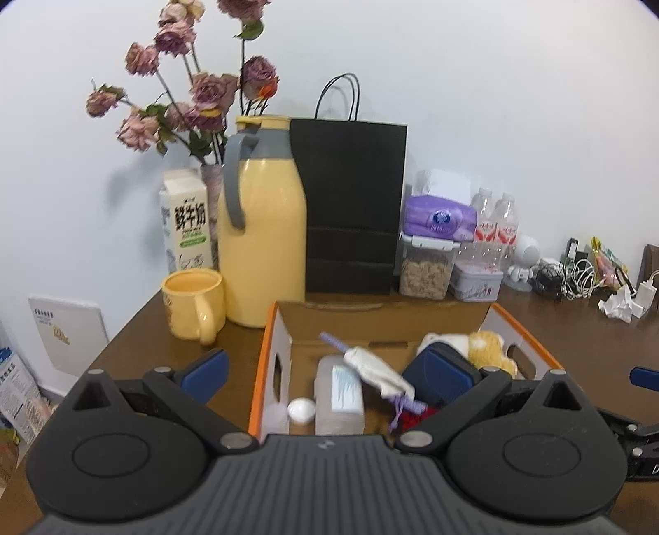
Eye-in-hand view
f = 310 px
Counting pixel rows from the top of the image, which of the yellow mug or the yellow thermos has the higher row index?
the yellow mug
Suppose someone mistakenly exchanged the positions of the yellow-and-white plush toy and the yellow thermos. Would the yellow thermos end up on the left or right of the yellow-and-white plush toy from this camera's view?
right
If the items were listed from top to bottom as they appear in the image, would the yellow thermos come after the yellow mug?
no
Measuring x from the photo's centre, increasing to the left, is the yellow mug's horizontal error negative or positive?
positive
